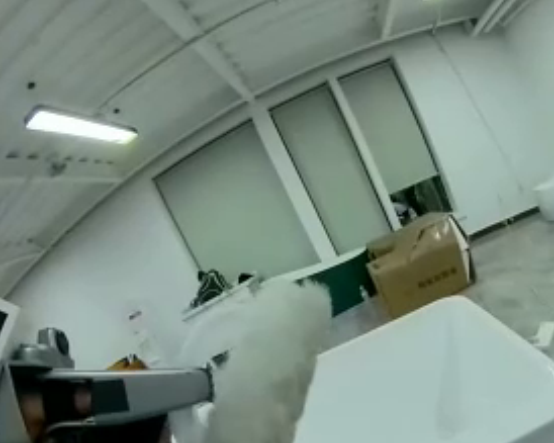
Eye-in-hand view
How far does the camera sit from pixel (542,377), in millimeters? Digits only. 400
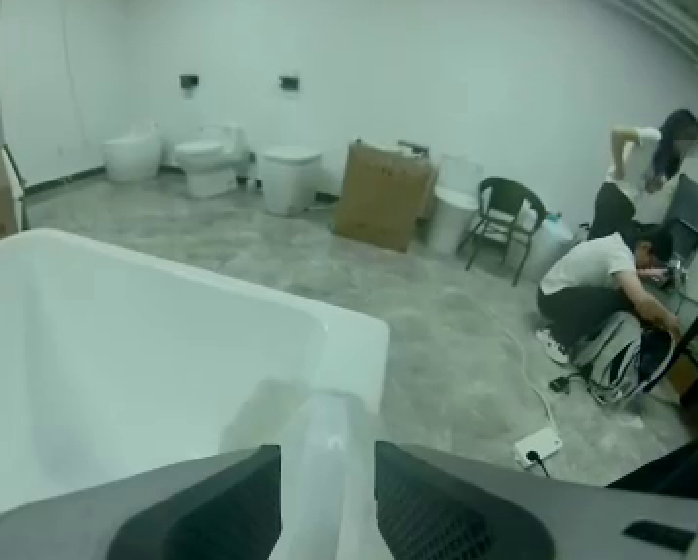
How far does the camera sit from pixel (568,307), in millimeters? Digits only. 1350
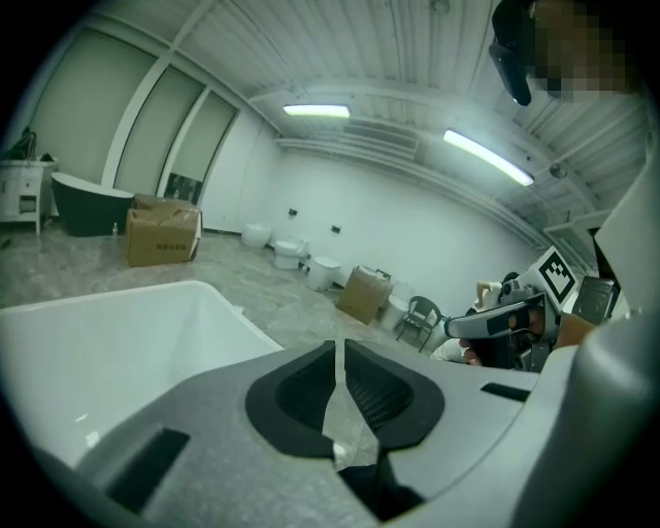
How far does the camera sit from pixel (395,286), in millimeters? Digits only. 2471
